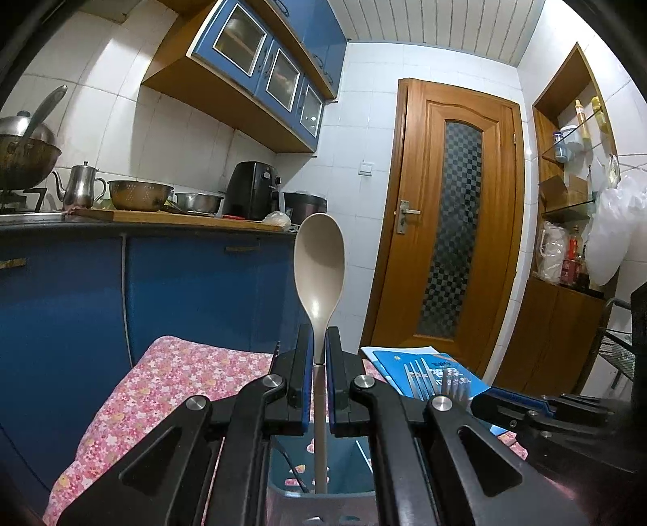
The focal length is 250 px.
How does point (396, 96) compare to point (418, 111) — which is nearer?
point (418, 111)

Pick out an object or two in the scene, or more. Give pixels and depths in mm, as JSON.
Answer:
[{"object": "blue utensil holder", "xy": [352, 465], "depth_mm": 144}, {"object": "beige spoon", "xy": [320, 263], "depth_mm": 133}]

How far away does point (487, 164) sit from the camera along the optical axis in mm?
1135

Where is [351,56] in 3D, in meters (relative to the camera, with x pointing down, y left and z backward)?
(-1.583, -0.214, -1.333)

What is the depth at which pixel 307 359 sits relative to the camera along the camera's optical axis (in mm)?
93

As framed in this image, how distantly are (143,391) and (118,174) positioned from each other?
824 millimetres

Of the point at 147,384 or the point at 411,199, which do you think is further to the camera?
the point at 411,199

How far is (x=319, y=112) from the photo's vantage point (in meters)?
1.390

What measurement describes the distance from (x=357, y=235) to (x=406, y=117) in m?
0.798

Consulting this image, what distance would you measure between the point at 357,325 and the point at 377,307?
0.734ft

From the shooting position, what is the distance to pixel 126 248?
35.1 centimetres

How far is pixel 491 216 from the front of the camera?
3.840 ft

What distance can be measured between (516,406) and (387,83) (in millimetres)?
1827

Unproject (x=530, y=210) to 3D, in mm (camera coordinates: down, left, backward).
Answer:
(-363, -1257, -1081)

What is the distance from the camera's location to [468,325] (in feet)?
4.149

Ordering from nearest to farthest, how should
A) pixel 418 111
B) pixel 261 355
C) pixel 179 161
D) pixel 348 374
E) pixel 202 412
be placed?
pixel 202 412
pixel 348 374
pixel 261 355
pixel 179 161
pixel 418 111

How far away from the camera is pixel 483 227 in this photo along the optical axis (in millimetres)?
1191

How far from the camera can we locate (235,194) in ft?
3.394
